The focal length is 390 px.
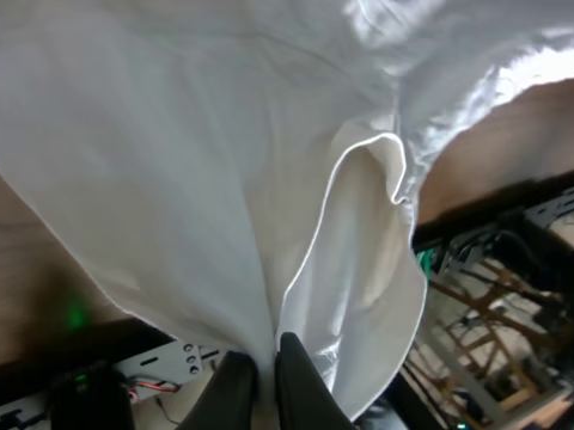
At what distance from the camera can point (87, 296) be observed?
294mm

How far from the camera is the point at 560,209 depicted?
0.539m

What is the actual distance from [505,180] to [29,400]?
549 millimetres

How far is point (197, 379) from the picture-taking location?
33.6 centimetres

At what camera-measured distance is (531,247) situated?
1.526 feet

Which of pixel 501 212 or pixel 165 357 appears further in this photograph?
pixel 501 212

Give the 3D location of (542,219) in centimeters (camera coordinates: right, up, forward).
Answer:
(32.8, -0.5, 52.3)

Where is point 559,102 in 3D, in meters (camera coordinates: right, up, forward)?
(0.297, 0.124, 0.445)

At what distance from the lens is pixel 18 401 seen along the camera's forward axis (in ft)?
1.002

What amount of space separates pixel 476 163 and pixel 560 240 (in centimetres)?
13.2

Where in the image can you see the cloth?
(230,179)

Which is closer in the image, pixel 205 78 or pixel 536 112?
pixel 205 78

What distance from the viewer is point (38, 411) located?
320 millimetres

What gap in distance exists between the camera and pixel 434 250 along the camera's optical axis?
45.7 cm

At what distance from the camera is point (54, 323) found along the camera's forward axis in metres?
0.293

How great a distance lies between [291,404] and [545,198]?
0.566 metres

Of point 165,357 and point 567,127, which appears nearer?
point 165,357

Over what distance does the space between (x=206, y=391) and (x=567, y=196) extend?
0.606 m
